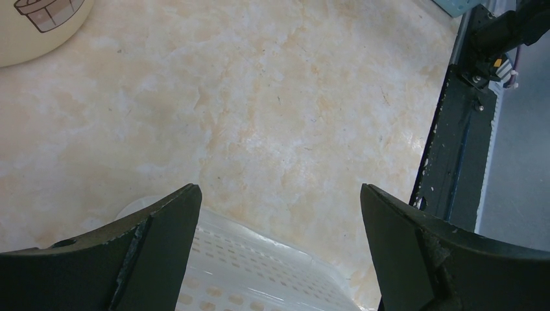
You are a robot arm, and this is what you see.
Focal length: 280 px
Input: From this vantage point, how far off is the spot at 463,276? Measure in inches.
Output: It's about 2.6 in away.
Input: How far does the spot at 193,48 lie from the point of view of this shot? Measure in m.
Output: The camera is 0.316 m from the spot at 193,48.
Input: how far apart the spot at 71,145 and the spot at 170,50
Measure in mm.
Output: Estimated: 137 mm.
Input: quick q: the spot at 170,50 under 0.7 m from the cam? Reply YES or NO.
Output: YES
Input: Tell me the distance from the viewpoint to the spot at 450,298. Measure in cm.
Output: Depth: 7.1 cm.
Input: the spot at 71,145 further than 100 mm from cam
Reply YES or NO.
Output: YES
